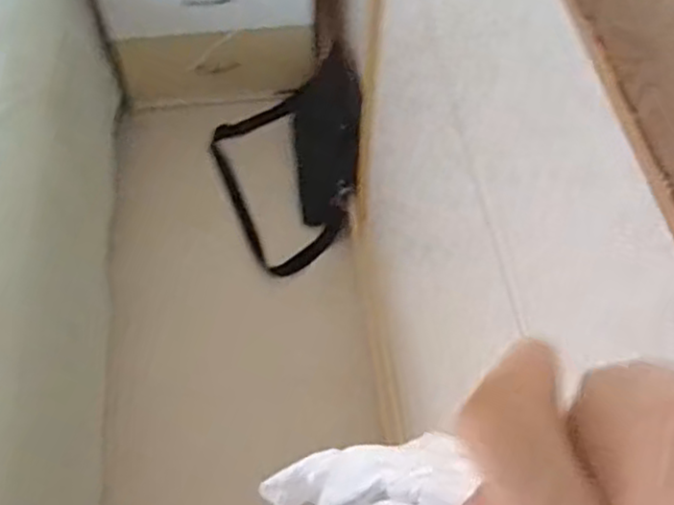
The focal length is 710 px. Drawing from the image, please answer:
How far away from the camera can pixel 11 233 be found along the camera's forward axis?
124.5cm

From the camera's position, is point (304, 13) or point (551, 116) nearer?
point (551, 116)

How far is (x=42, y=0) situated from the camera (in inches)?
59.35

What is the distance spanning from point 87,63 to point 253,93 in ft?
1.452

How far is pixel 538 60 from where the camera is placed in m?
0.500

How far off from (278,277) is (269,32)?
630 mm

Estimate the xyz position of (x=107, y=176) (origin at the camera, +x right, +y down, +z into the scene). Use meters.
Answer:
(-0.503, -0.167, 1.557)

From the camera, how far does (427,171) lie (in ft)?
2.980

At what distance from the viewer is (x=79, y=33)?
1.614m

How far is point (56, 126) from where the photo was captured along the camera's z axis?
1.423 meters

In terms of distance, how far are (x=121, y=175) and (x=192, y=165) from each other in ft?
0.605

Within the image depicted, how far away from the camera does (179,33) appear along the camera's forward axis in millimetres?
1761

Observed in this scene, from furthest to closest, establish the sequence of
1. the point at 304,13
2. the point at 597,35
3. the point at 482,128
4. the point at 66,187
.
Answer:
the point at 304,13 > the point at 66,187 > the point at 482,128 > the point at 597,35

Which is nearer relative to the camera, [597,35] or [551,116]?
[597,35]

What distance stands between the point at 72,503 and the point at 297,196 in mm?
932

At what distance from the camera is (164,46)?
69.49 inches

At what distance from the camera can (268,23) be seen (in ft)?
5.846

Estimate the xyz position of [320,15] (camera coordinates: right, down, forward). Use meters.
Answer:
(-0.046, -0.646, 1.952)

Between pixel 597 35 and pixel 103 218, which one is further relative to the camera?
pixel 103 218

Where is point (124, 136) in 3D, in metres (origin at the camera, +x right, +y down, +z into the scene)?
(-0.550, -0.299, 1.840)

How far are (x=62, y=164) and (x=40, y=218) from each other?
118 millimetres

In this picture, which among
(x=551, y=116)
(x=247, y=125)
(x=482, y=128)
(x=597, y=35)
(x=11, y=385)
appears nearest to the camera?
(x=597, y=35)

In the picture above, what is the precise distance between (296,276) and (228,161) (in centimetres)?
41.3
